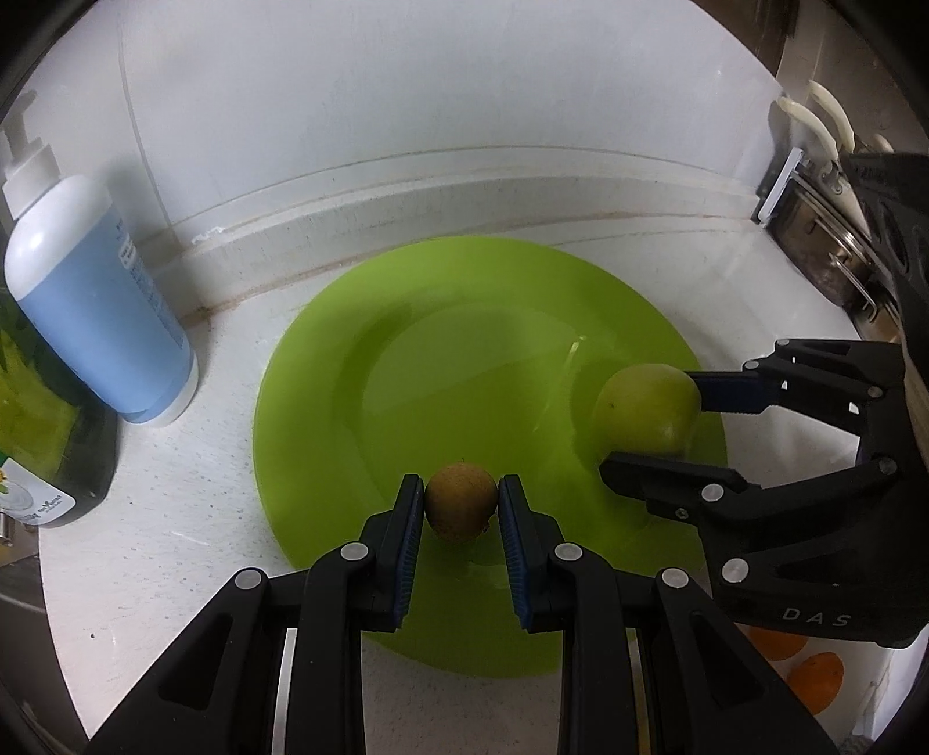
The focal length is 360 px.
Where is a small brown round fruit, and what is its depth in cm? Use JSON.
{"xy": [462, 509], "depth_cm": 11.1}
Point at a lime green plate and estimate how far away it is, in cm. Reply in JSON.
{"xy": [465, 326], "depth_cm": 18.5}
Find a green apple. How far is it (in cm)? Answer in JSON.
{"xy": [648, 410], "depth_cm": 11.8}
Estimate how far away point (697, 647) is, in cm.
4.2
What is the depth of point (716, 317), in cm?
22.5
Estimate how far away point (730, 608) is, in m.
0.055
